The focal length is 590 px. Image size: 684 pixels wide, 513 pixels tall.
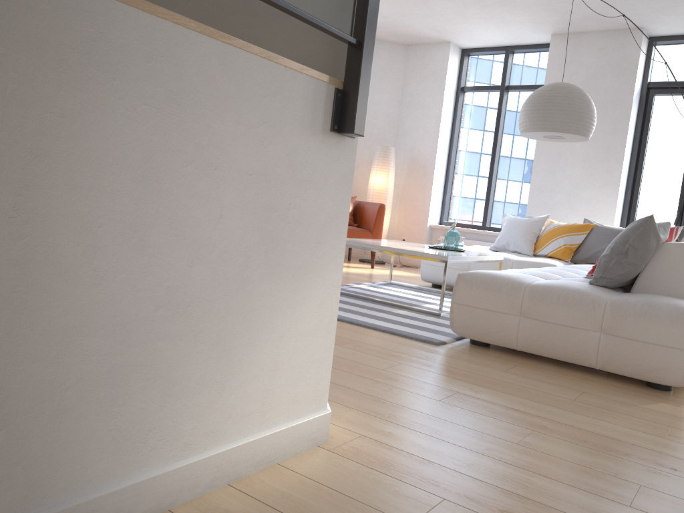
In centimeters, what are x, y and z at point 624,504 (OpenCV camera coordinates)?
(76, 67, 160)

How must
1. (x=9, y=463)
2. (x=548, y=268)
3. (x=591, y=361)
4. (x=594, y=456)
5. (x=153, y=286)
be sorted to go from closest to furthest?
1. (x=9, y=463)
2. (x=153, y=286)
3. (x=594, y=456)
4. (x=591, y=361)
5. (x=548, y=268)

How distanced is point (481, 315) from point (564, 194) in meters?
4.18

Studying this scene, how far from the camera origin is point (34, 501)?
107cm

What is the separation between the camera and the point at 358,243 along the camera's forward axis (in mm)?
4630

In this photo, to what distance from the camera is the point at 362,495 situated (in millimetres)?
1486

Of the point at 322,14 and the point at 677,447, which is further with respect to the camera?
the point at 677,447

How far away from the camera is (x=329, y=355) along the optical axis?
1.77m

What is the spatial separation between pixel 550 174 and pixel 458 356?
4575mm

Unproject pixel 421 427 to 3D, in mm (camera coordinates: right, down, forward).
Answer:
(271, 580, 2014)

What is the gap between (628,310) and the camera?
2.89m

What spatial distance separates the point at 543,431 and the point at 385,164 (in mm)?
5905

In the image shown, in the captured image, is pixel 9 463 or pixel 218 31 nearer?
pixel 9 463

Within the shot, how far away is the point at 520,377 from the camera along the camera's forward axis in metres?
2.82

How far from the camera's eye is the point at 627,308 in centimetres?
289

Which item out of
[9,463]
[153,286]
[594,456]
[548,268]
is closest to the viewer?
[9,463]

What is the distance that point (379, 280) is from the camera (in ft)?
19.9

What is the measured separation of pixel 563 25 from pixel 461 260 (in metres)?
3.82

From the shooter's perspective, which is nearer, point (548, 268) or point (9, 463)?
point (9, 463)

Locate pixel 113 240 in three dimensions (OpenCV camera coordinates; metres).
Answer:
(-0.44, -0.03, 1.13)

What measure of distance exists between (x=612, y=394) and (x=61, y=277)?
247cm

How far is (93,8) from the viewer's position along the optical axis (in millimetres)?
1033

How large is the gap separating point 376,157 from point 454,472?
21.0 ft
